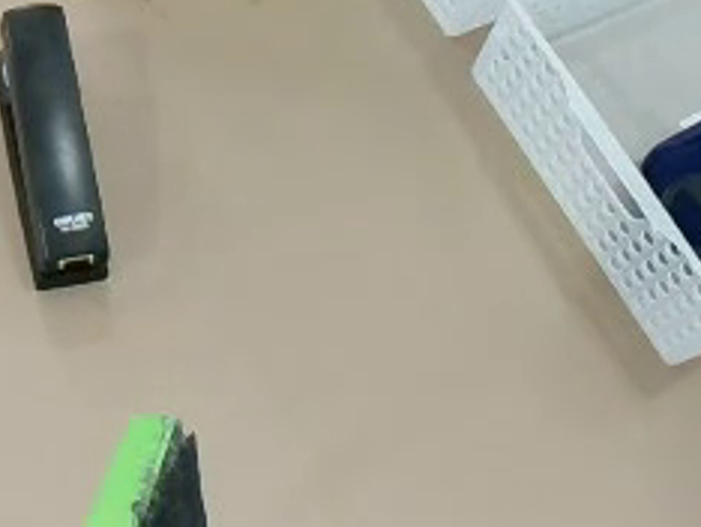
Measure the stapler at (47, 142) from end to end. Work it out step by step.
True size ≈ 12.1 cm
Opposite edges: (22, 6), (74, 285)
Size in the image = sqrt((74 - 22)^2 + (285 - 6)^2) = 284 px
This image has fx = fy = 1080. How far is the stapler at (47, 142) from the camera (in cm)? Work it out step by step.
Distance from the camera = focal length * true size / size in the image = 1080 * 12.1 / 284 = 46.0 cm
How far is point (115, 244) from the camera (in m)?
0.460
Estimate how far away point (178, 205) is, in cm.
48.2
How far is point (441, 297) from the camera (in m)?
0.512
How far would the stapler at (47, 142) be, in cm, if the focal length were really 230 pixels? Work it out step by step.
Distance from the camera = focal length * true size / size in the image = 230 * 12.1 / 284 = 9.8 cm
